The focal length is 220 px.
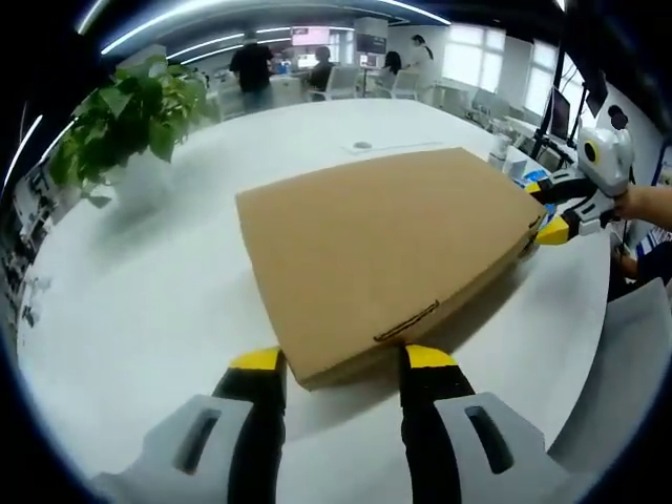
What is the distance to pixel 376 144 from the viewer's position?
1.530 feet

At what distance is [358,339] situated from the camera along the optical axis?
93 mm

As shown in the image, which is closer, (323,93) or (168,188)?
(168,188)

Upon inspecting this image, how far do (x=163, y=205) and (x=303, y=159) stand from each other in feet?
0.991

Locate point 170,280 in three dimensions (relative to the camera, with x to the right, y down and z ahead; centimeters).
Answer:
(-21.6, 3.8, 21.3)

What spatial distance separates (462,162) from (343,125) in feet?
1.501

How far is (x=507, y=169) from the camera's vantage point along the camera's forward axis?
354 mm

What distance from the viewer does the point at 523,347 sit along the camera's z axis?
164mm

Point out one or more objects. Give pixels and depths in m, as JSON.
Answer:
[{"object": "box", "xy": [389, 263], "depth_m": 0.119}]

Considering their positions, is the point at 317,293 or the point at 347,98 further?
the point at 347,98

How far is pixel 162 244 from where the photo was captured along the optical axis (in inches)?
10.01

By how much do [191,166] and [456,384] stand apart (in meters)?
0.610

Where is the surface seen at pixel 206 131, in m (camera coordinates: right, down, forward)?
(-0.521, -0.449, 0.632)

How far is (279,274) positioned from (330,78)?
260.8 cm

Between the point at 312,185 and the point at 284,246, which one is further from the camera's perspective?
the point at 312,185

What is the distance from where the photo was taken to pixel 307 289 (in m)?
0.109

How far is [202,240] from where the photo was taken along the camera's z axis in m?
0.258

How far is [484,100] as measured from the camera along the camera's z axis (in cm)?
299.3
